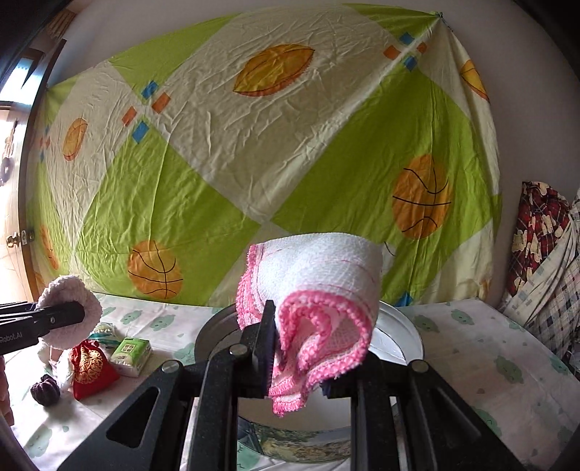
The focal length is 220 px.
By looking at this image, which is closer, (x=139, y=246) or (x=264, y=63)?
(x=264, y=63)

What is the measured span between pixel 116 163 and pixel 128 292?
31.0 cm

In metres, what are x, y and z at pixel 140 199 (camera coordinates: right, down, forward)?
(-0.305, -0.101, 0.361)

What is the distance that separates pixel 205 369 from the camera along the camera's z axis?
0.065 m

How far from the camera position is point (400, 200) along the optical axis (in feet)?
1.215

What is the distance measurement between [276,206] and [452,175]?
1.170 feet

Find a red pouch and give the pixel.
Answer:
(91, 366)

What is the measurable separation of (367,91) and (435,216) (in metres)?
0.269

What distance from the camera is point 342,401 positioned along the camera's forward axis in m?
0.195

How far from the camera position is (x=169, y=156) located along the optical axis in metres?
0.342

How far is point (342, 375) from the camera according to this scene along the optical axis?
0.070 meters

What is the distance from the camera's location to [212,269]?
0.415m

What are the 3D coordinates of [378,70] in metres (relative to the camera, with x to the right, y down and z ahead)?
(0.165, -0.343, 0.300)

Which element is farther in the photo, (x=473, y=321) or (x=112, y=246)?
(x=112, y=246)

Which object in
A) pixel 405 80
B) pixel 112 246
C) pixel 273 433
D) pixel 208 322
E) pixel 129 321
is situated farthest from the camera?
pixel 112 246

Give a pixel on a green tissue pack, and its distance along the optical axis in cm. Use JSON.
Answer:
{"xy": [131, 355], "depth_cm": 22.6}

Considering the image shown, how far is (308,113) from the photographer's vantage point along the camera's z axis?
12.98 inches

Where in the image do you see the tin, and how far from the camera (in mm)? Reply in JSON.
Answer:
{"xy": [402, 326], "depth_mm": 264}

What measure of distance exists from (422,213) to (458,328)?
228 mm

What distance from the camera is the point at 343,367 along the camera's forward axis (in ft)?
0.218
